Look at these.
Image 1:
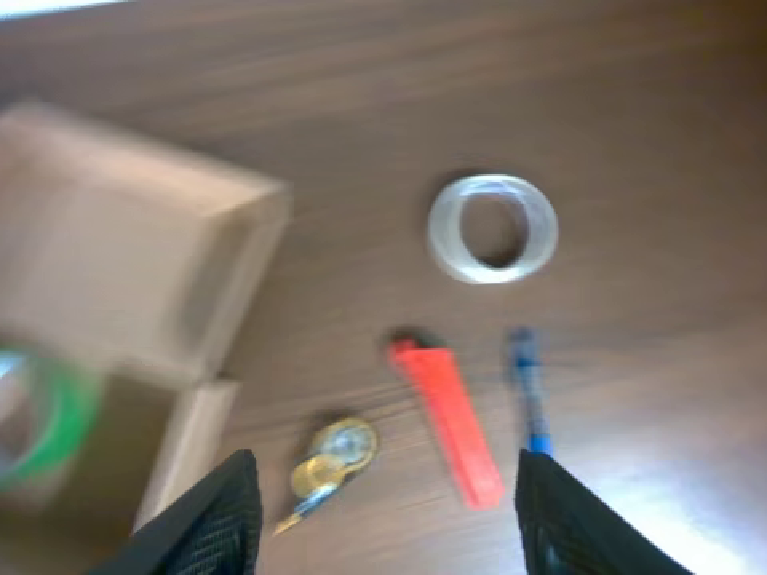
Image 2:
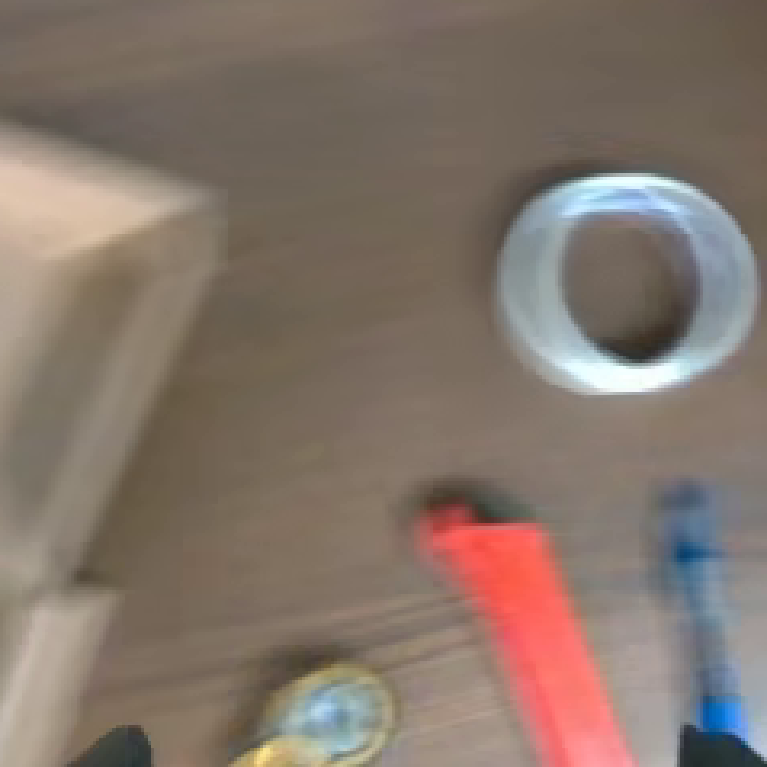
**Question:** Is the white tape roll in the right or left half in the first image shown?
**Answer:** Right.

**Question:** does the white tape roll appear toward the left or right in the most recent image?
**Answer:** Right.

